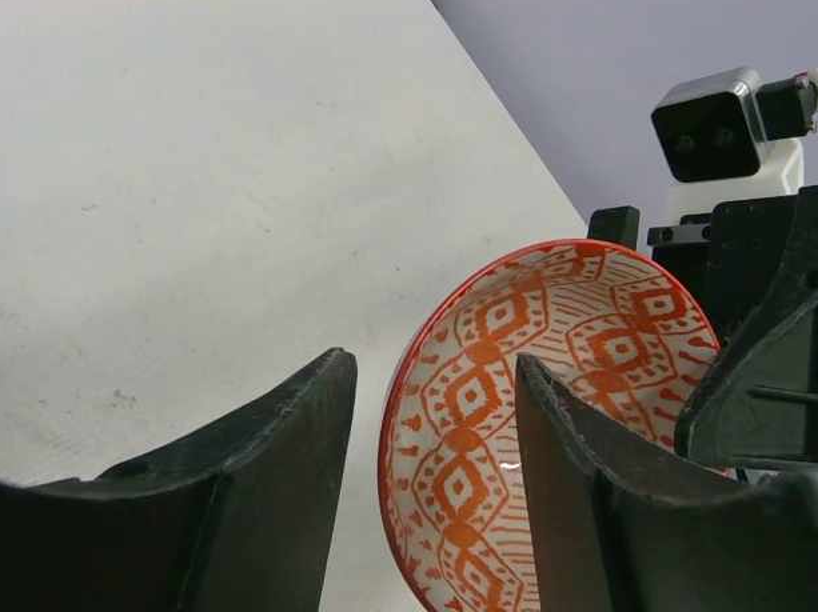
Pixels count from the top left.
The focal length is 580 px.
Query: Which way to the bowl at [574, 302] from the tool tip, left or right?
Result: For the bowl at [574, 302], it's right.
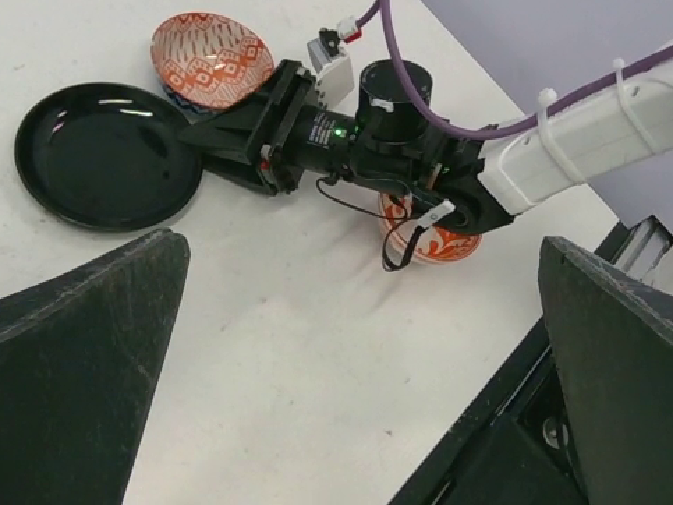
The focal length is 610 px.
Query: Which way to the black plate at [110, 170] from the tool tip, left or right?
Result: For the black plate at [110, 170], it's left.
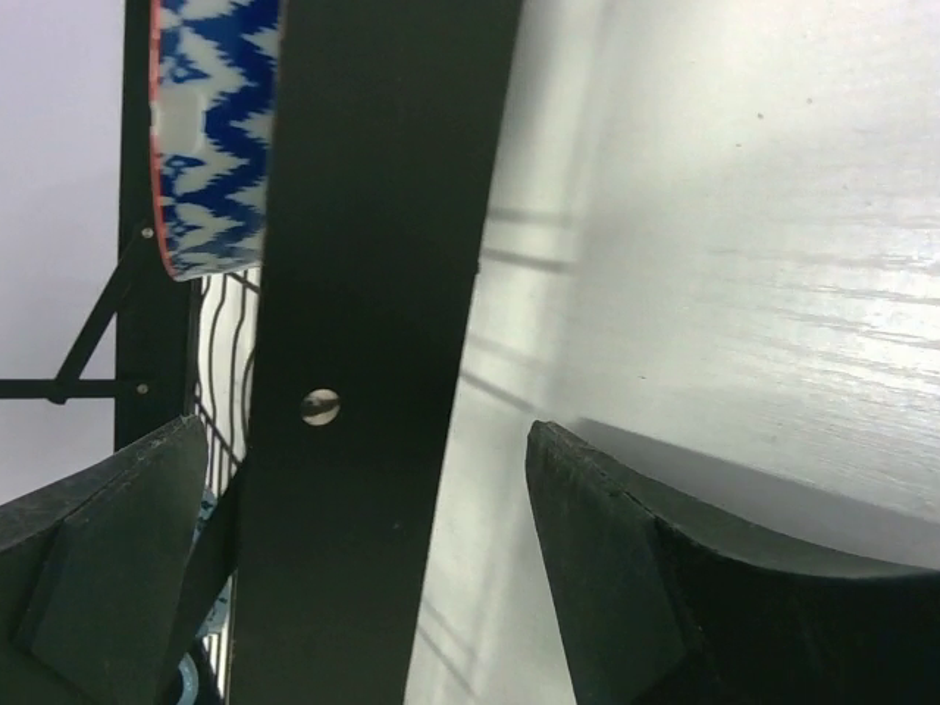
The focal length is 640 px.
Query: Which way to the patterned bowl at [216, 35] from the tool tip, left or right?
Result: For the patterned bowl at [216, 35], it's left.
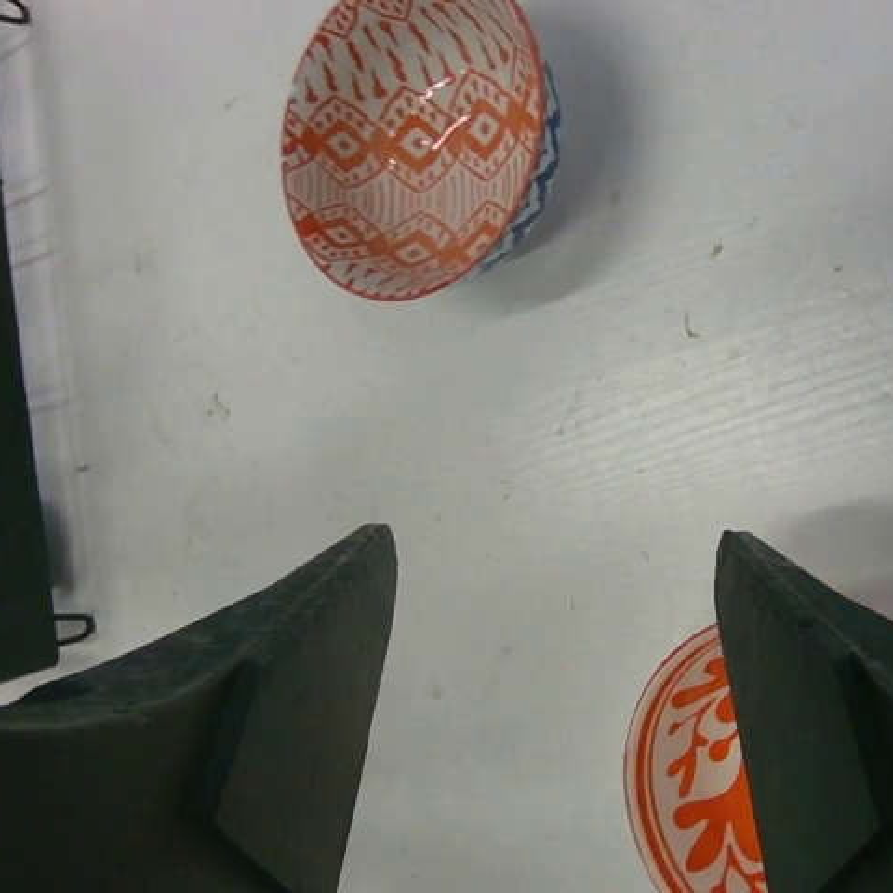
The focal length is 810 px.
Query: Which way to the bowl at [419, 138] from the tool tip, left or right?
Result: For the bowl at [419, 138], it's left.
